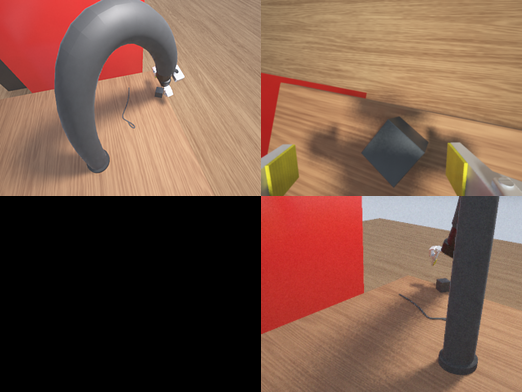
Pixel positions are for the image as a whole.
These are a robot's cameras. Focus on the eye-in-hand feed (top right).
pixel 518,34 camera depth (cm) = 83.6
Euclidean distance pixel 299,32 to the cube @ 395,149 (cm) = 154.9
camera-nearest of the cube @ 395,149 and pixel 321,135 = cube @ 395,149
